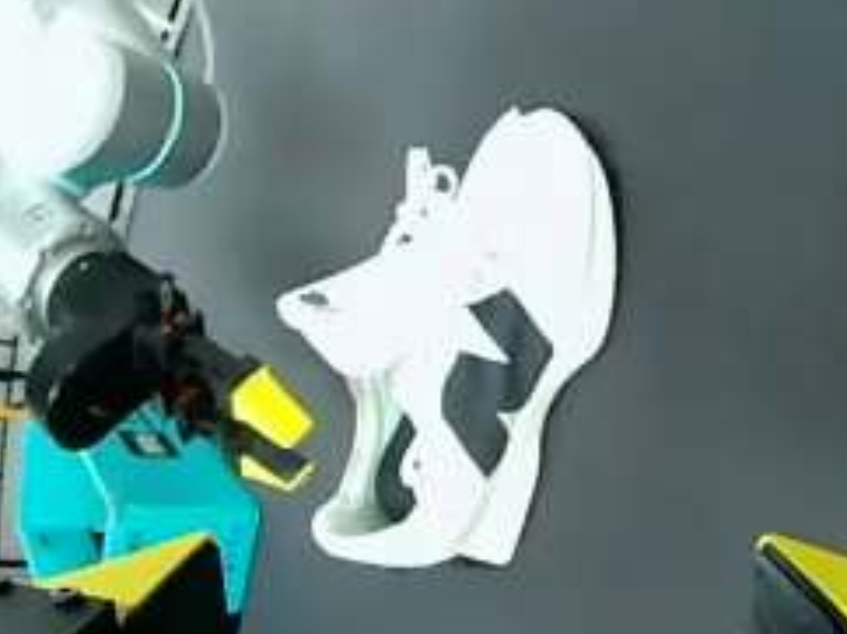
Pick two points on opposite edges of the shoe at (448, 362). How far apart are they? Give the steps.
True size ≈ 22.7 cm
Opposite edges: (448, 173), (448, 558)
Size in pixels = 558 − 173 = 385 px
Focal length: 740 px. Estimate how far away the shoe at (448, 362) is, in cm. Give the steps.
Distance = focal length × true size / size in pixels = 740 × 22.7 / 385 = 43.6 cm
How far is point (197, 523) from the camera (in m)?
0.616
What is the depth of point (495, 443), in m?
0.455
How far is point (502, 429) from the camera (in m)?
0.457
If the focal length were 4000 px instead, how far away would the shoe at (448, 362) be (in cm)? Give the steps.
Distance = focal length × true size / size in pixels = 4000 × 22.7 / 385 = 235.8 cm
